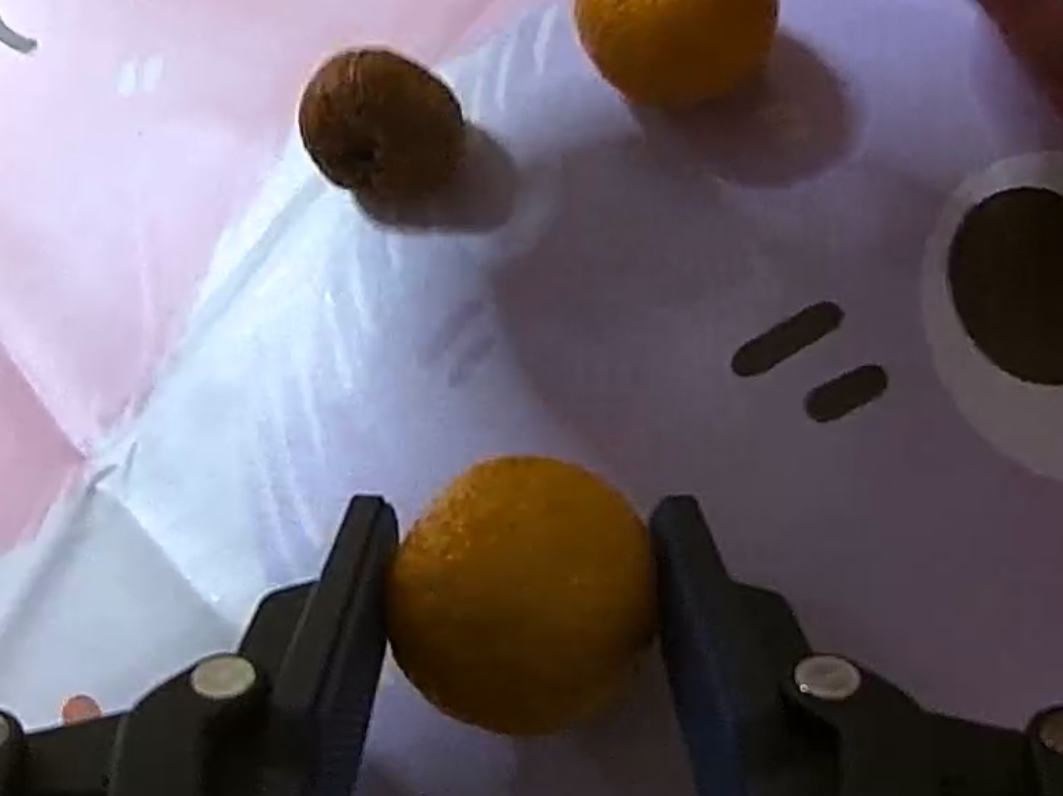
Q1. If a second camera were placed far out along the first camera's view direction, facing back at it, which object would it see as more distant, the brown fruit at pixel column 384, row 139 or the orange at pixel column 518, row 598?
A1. the orange

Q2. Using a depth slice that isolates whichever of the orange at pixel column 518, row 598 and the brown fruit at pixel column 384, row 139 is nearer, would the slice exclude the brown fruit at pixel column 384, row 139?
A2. yes

